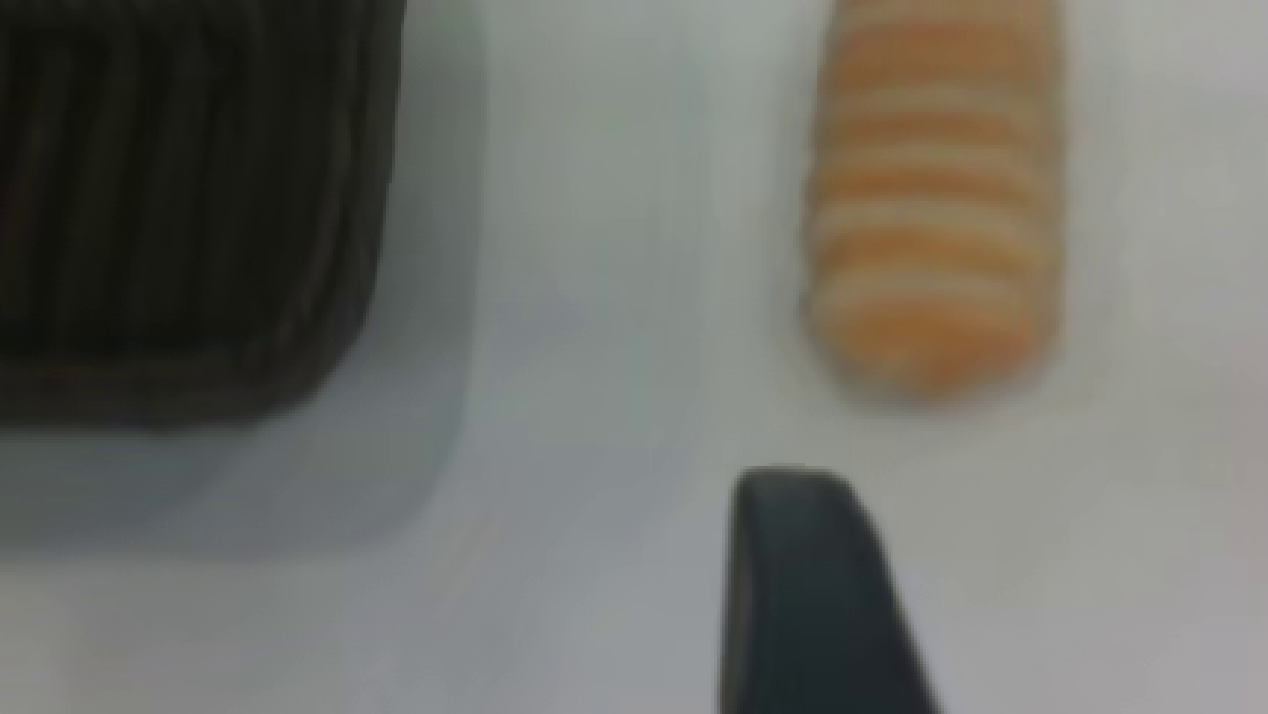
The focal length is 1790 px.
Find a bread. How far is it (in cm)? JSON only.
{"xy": [936, 187], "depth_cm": 44.5}
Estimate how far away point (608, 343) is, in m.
0.485
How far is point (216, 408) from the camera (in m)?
0.401
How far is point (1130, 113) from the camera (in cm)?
49.5
